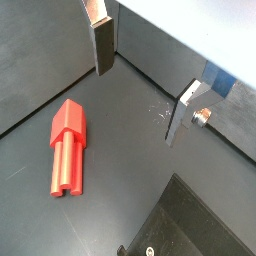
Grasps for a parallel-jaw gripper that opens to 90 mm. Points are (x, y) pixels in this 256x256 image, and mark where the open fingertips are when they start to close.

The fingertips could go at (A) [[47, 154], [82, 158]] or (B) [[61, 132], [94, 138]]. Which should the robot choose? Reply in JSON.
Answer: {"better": "A", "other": "finger_hits_object"}

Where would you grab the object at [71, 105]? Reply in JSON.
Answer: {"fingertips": [[38, 154], [91, 153]]}

